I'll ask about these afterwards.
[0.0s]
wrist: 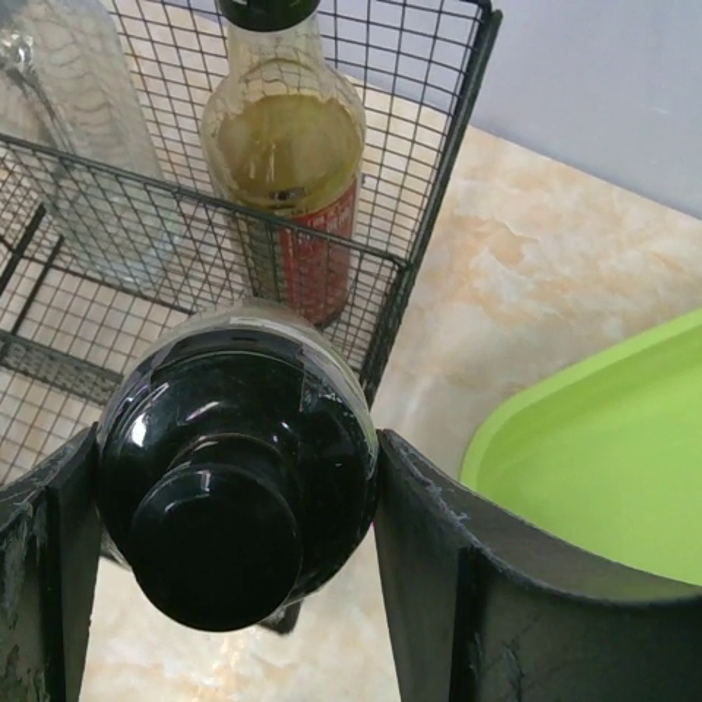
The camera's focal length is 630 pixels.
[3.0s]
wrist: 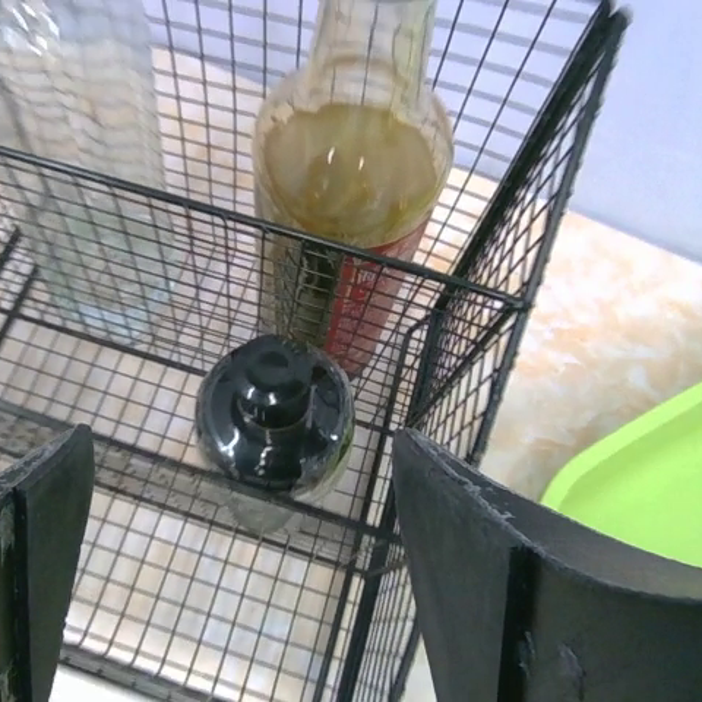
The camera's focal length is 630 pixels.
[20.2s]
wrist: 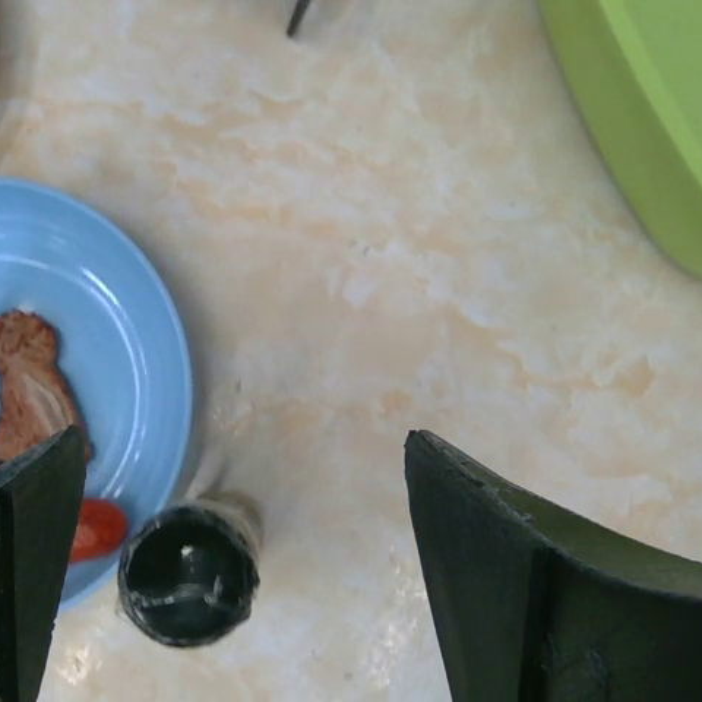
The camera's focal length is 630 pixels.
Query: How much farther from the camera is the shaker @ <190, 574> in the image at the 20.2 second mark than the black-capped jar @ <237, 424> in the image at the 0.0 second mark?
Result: 0.067 metres
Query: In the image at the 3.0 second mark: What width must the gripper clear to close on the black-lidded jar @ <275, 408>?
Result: 0.056 metres
